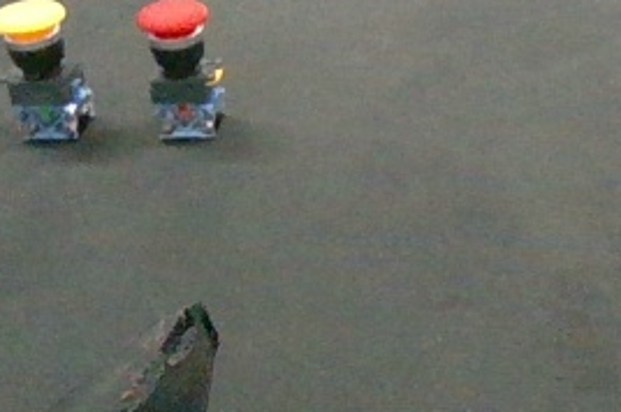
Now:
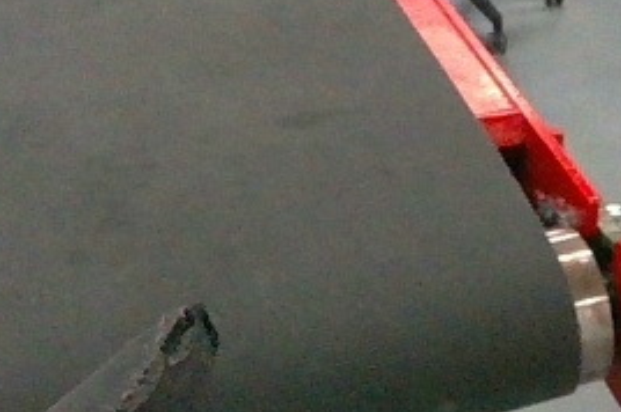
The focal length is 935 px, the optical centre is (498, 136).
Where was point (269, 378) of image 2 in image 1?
out of view
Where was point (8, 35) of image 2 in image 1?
[452, 80]
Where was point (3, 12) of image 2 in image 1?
[445, 50]
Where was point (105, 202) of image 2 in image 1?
[588, 344]
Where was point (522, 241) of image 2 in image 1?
out of view
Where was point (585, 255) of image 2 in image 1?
out of view
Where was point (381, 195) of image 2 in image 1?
out of view
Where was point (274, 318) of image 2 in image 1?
out of view
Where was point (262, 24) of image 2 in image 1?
out of view
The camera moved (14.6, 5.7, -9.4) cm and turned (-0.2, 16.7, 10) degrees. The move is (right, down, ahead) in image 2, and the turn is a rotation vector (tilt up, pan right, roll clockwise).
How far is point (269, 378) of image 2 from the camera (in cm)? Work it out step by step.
Same point in image 1: out of view, so can't triangulate
Depth ≈ 41.2 cm
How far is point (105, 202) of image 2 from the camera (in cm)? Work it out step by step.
Same point in image 1: (588, 344)
Lens distortion: small
Without the rotation = (588, 344) rotated by (0.2, -16.7, -10) degrees = (350, 347)
Parallax in x = 350 − 105 = 245 px
Pixels from centre = 350 − 498 = -148 px
Depth = (focal length × move right − pixels from centre × move ahead) / parallax = (935 × 14.6 − (-148) × (-9.4)) / 245 = (13651 − 1391.2) / 245 = 12259.8 / 245 = 50.0 cm
